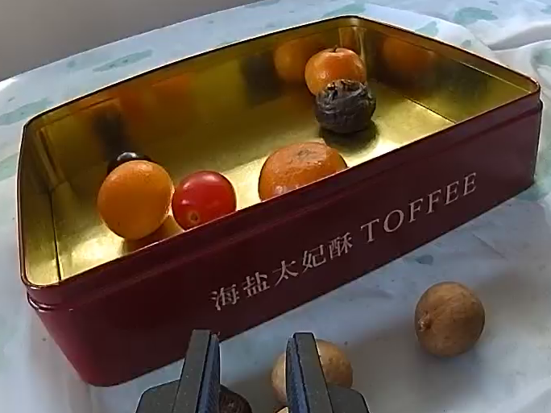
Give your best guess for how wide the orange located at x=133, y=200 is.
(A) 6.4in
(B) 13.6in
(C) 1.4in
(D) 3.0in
(C) 1.4in
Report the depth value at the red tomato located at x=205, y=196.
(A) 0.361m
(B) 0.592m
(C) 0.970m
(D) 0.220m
(D) 0.220m
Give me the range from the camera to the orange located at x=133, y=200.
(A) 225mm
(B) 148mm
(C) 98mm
(A) 225mm
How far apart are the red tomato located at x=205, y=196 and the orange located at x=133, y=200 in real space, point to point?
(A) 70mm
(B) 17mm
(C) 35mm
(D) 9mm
(C) 35mm
